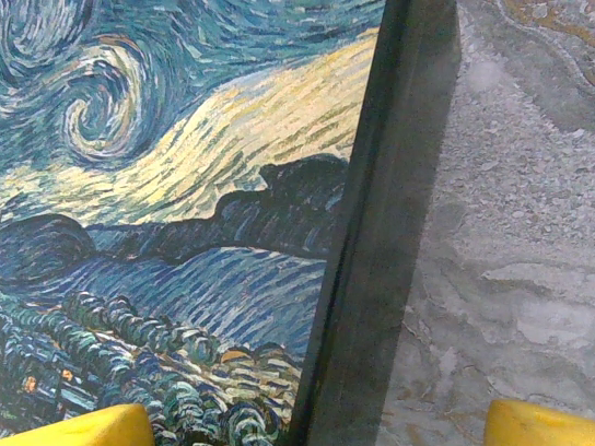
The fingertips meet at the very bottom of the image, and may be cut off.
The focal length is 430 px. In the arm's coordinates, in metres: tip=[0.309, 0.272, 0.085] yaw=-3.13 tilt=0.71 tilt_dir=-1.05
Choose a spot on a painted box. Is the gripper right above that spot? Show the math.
Painted box: pixel (160, 219)
Where the gripper would land: (319, 424)
Error right in the image: about -0.031 m
Error up in the image: about 0.046 m
Image right, in the arm's axes = (cos(yaw), sin(yaw)) = (cos(-3.13), sin(-3.13)) = (-1.000, -0.012)
Image up, in the arm's axes = (-sin(yaw), cos(yaw)) = (0.012, -1.000)
Move = error right * image right + error up * image up = -0.031 * (-1.000, -0.012) + 0.046 * (0.012, -1.000) = (0.032, -0.046) m
Goal = tip + move = (0.309, 0.272) + (0.032, -0.046) = (0.341, 0.226) m
Distance to move = sqrt(0.032^2 + (-0.046)^2) = 0.056 m
Lined up (within 0.02 m)? 0.056 >= 0.02, so no
